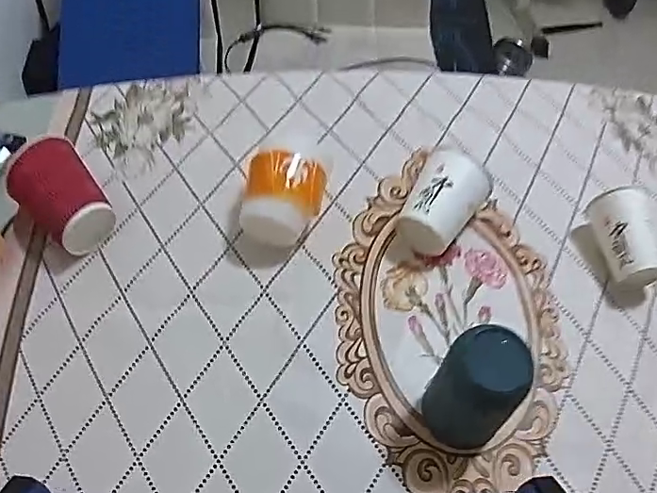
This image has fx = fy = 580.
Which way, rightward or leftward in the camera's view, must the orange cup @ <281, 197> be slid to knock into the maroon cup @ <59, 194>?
leftward
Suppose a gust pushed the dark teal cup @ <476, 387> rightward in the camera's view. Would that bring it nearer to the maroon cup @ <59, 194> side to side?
no
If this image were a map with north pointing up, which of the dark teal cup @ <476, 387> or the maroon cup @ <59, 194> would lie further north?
the maroon cup
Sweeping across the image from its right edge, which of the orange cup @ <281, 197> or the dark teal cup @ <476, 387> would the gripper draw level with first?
the dark teal cup
